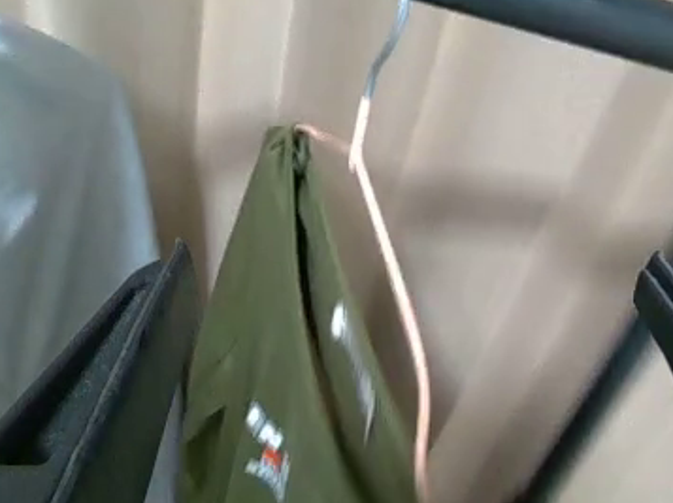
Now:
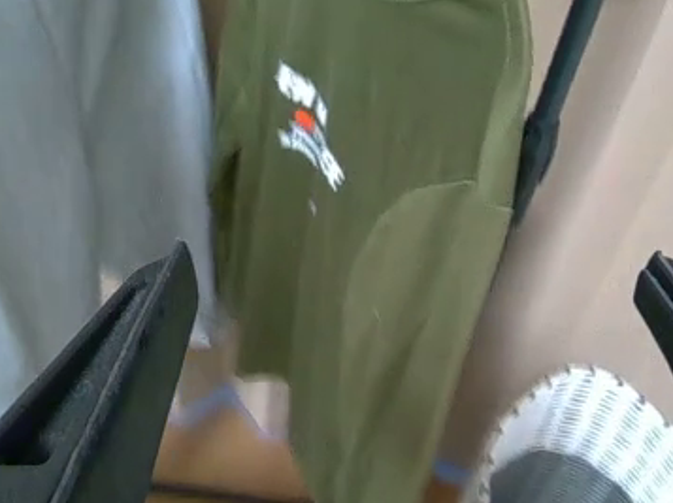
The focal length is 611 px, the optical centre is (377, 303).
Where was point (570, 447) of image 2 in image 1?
out of view
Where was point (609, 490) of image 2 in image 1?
out of view
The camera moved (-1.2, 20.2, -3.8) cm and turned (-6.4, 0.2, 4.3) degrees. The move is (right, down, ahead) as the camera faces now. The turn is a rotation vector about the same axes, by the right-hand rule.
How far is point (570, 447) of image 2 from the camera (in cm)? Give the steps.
Match in image 1: out of view, so can't triangulate
Depth by eye ≈ 86.3 cm
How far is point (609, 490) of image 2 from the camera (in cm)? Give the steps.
Match in image 1: out of view, so can't triangulate
Depth by eye ≈ 83.9 cm
